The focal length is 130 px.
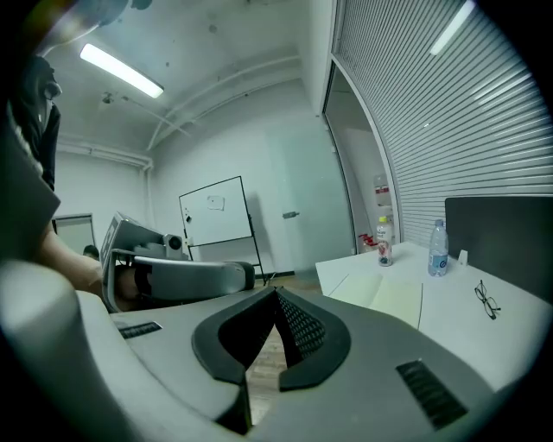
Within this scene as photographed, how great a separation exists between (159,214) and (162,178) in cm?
82.4

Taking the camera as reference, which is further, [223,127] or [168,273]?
[223,127]

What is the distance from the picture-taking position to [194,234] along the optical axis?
192.0 centimetres

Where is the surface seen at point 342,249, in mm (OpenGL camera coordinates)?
(896, -404, -1654)

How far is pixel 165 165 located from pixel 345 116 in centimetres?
371.5

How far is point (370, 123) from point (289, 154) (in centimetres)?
113.0

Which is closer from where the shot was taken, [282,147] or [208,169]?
[282,147]

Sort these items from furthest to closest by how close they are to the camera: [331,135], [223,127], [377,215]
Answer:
1. [223,127]
2. [377,215]
3. [331,135]

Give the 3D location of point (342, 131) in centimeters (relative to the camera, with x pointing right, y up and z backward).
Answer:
(106.2, 142.6, -175.1)

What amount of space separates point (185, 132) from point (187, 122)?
330 millimetres

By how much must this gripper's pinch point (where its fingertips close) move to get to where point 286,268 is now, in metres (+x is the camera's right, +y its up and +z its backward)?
(0.164, -0.767, -1.977)

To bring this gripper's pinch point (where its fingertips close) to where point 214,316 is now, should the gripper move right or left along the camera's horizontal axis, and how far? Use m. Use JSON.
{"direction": "left", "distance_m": 0.026}

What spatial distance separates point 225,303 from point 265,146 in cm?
225.2

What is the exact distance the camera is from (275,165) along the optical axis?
1727 mm

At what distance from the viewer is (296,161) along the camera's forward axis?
1666 millimetres

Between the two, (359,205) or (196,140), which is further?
(196,140)

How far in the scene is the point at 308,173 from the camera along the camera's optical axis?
5.409 feet

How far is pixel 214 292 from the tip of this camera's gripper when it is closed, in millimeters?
47

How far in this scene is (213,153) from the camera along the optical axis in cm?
208.4

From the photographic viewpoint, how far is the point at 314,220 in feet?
5.543

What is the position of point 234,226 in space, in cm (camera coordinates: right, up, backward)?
(-61.3, -10.3, -183.7)

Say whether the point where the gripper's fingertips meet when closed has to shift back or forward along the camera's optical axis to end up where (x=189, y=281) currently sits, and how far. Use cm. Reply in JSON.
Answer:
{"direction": "back", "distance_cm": 3.6}

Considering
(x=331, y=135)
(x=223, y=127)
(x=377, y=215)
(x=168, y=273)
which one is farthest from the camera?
(x=223, y=127)

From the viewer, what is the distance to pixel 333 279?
499 mm

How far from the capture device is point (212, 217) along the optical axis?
6.102ft

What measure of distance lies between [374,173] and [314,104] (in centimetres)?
142.8

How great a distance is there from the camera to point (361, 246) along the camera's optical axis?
1.612m
